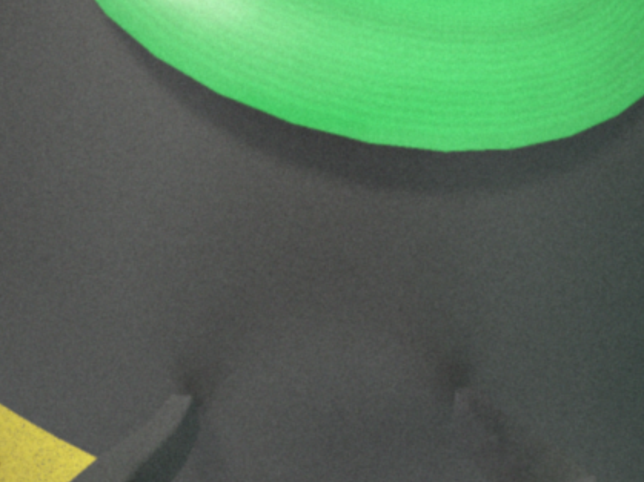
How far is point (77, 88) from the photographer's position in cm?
9.4

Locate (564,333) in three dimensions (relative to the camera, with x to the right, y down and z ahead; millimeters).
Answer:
(90, 34, 128)

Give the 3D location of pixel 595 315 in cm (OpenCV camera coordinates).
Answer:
(10.2, 2.7, 12.5)

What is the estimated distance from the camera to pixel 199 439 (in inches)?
5.60

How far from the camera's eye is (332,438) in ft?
0.466

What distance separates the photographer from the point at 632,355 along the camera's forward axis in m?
0.134

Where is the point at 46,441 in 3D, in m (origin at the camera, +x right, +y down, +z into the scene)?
(-1.316, 0.951, 1.448)

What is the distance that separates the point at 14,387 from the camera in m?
0.135

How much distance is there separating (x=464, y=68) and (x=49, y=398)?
7.52 inches

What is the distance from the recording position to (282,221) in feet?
0.362

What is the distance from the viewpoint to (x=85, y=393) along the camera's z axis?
0.440ft

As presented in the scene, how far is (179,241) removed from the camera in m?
0.112

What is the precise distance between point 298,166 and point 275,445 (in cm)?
10.8

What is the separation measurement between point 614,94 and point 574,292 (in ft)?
0.227

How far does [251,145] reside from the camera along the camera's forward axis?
102 millimetres

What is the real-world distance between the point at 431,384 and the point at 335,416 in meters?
0.036

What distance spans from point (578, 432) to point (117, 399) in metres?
0.205
